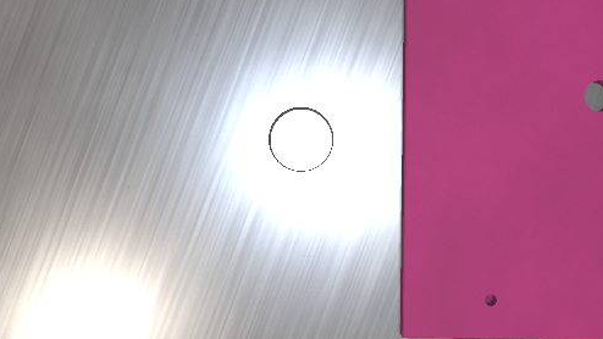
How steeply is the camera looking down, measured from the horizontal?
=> roughly 89 deg
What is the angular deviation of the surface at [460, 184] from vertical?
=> roughly 90 deg
